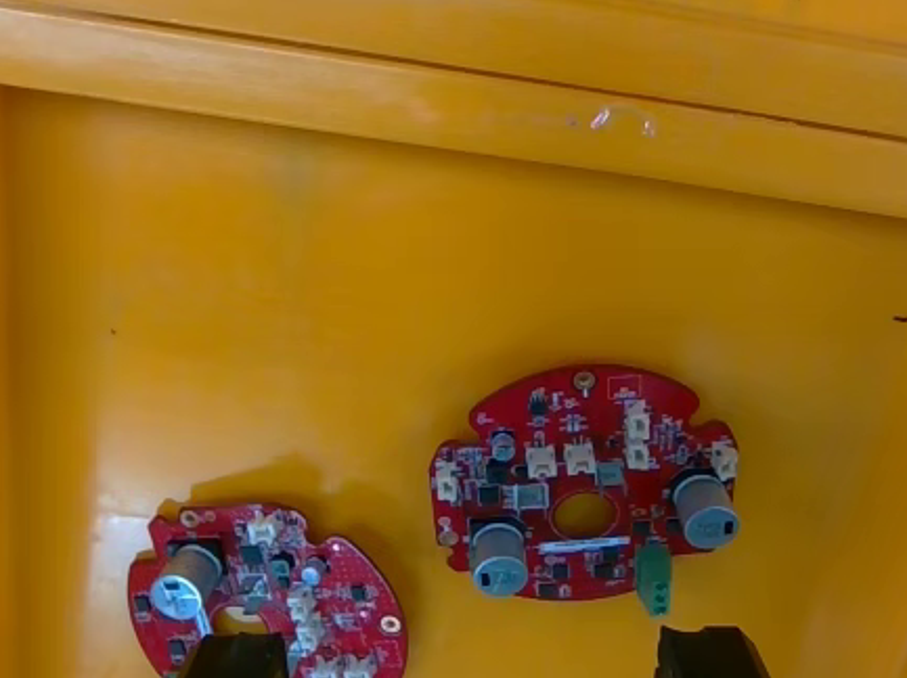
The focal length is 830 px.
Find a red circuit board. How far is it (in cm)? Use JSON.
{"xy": [629, 440], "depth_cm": 23.8}
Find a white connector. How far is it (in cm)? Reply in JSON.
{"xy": [577, 459], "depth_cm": 24.1}
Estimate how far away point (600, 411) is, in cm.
23.6
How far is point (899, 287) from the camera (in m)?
0.243
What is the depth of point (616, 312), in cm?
24.2
